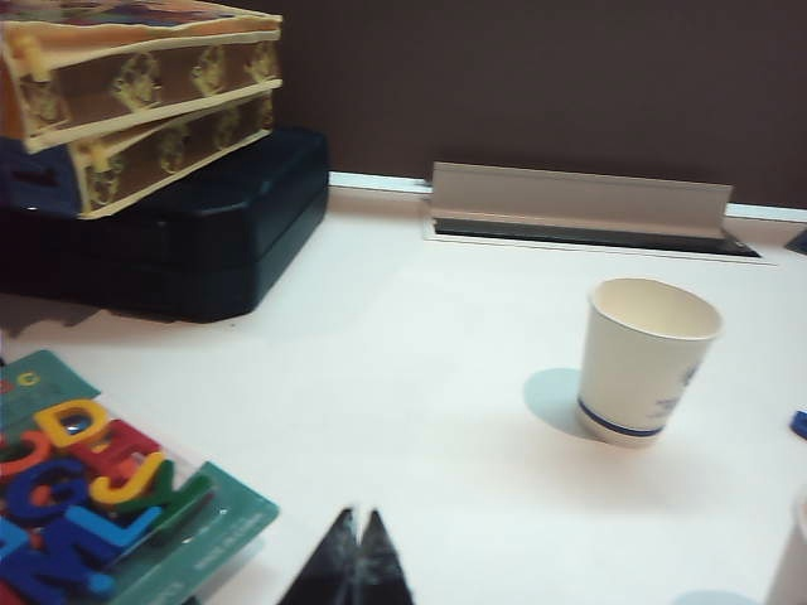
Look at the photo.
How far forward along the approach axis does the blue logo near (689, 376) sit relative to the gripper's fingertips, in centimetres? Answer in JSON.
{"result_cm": 19.7}
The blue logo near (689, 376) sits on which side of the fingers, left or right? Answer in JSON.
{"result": "right"}
